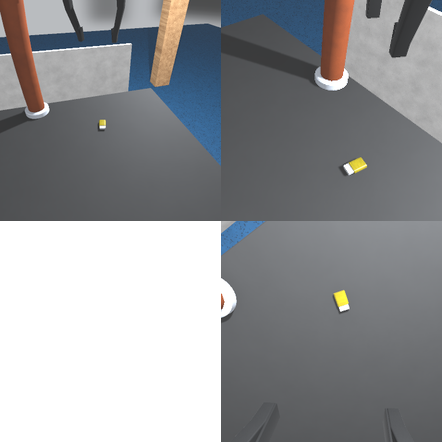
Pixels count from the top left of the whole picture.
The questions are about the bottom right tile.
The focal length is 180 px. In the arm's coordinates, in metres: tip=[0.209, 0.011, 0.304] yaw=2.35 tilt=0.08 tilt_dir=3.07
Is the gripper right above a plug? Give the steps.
Plug: at (341, 300)
Where the gripper would land: (340, 305)
Offset right in the image ≈ 0.003 m
Offset up in the image ≈ 0.011 m
Image right, in the arm's axes = (cos(yaw), sin(yaw)) = (cos(2.35), sin(2.35)) = (-0.703, 0.711)
Image up, in the arm's axes = (-sin(yaw), cos(yaw)) = (-0.711, -0.703)
Move = offset right · image right + offset up · image up = 0.003 · (-0.703, 0.711) + 0.011 · (-0.711, -0.703) = (-0.010, -0.006) m
Target = tip + move = (0.209, 0.011) + (-0.010, -0.006) = (0.199, 0.005) m
Length of the move = √((-0.010)² + (-0.006)²) = 0.012 m
Lined up (within 0.02 m)? 0.012 < 0.02, so yes
